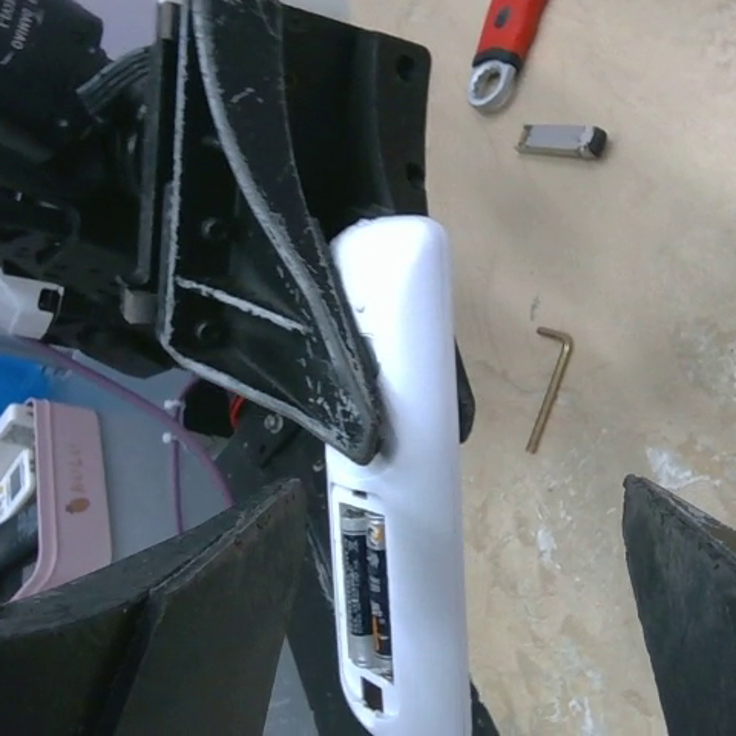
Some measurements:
To bring the tool in line with the batteries @ [367, 591], nudge it left.
Compared with the jaws, the hex key @ [552, 388] is off to the right.
In the pointing direction, the distance still to close between the jaws and the hex key @ [552, 388] is 139 mm.
